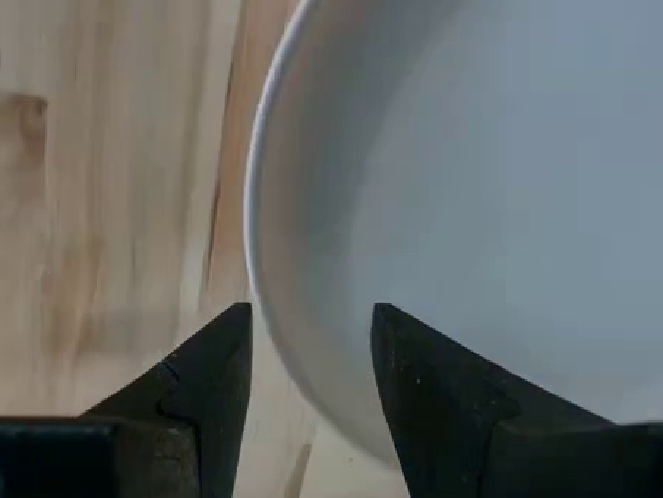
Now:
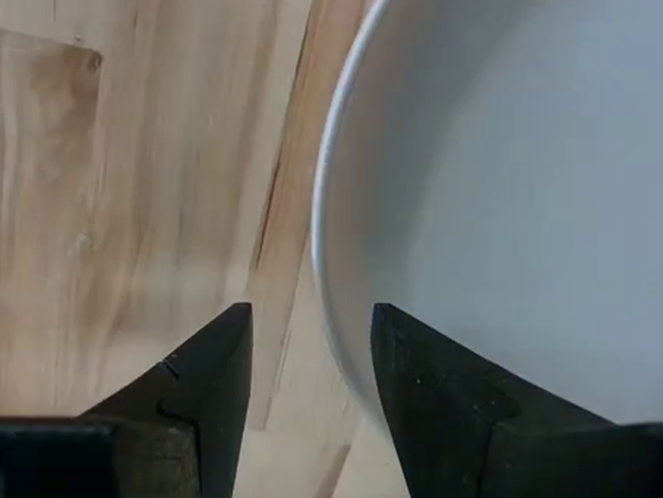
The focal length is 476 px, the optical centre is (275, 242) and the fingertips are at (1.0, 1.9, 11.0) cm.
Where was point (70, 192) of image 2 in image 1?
[28, 225]
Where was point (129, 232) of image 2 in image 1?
[85, 259]
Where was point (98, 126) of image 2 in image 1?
[49, 165]
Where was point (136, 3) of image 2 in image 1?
[75, 50]
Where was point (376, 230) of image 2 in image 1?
[310, 232]
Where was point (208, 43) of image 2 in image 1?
[143, 81]
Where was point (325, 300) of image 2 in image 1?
[269, 313]
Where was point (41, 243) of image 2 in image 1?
[4, 275]
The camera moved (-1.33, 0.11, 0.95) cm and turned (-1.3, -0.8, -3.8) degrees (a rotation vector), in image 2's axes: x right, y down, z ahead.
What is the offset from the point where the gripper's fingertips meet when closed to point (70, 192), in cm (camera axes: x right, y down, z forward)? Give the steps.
Match in image 1: (28, 225)
Lens distortion: small
Corrected for the turn = (28, 225) rotated by (1.3, 0.8, 3.8) degrees = (38, 198)
Shift in x = 38 − 70 = -32 px
Pixels from centre = 38 − 275 = -237 px
Depth = (focal length × move right − pixels from centre × move ahead) / shift = (476 × (-1.33) − (-237) × 0.95) / (-32) = (-633.08 − (-225.15)) / (-32) = -407.93 / (-32) = 12.7 cm
Right of the camera = (x − centre x) × depth / focal length = (70 − 275) × 12.7 / 476 = -5.5 cm
Down from the camera = (y − centre y) × depth / focal length = (192 − 242) × 12.7 / 476 = -1.3 cm
Offset = (right, down, depth) − fingertips = (-5.5, -1.3, 12.7) − (1.0, 1.9, 11.0) = (-6.5, -3.2, 1.7) cm
Between the fingers? no
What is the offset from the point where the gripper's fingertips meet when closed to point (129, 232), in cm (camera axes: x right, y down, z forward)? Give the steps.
Match in image 1: (85, 259)
Lens distortion: small
Corrected for the turn = (85, 259) rotated by (1.3, 0.8, 3.8) degrees = (92, 236)
Shift in x = 92 − 129 = -37 px
Pixels from centre = 92 − 275 = -183 px
Depth = (focal length × move right − pixels from centre × move ahead) / shift = (476 × (-1.33) − (-183) × 0.95) / (-37) = (-633.08 − (-173.85)) / (-37) = -459.23 / (-37) = 12.4 cm
Right of the camera = (x − centre x) × depth / focal length = (129 − 275) × 12.4 / 476 = -3.8 cm
Down from the camera = (y − centre y) × depth / focal length = (232 − 242) × 12.4 / 476 = -0.3 cm
Offset = (right, down, depth) − fingertips = (-3.8, -0.3, 12.4) − (1.0, 1.9, 11.0) = (-4.8, -2.2, 1.4) cm
Between the fingers? no
